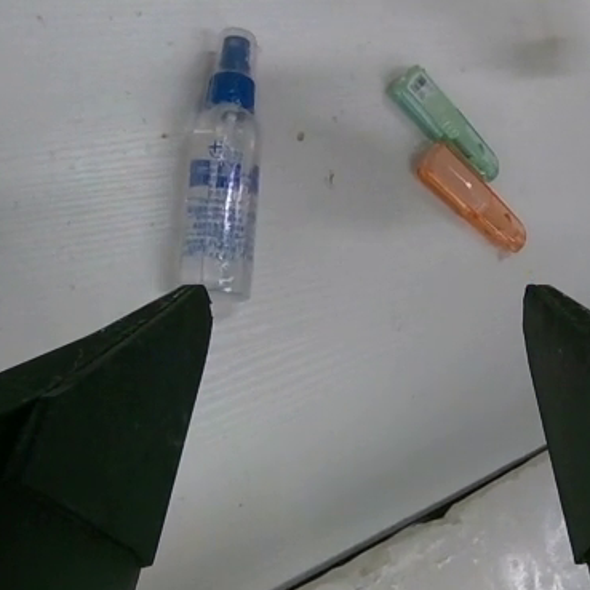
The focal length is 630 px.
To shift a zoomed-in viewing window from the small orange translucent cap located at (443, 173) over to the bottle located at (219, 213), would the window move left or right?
left
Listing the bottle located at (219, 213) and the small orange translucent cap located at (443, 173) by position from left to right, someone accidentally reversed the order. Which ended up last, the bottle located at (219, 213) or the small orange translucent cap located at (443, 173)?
the bottle
